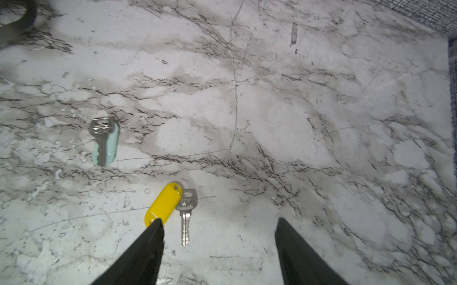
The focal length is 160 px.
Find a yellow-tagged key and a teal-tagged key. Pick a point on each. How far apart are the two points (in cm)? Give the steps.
Yellow-tagged key: pixel (164, 204), depth: about 17.2 cm
Teal-tagged key: pixel (104, 140), depth: about 18.0 cm
Gap across the image: about 9.6 cm
Depth gap = 18.0 - 17.2 = 0.8 cm
Distance = sqrt(gap across the image^2 + depth gap^2) = sqrt(9.6^2 + 0.8^2) = 9.6 cm
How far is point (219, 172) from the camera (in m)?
0.191
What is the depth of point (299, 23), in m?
0.263
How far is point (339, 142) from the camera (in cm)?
22.2
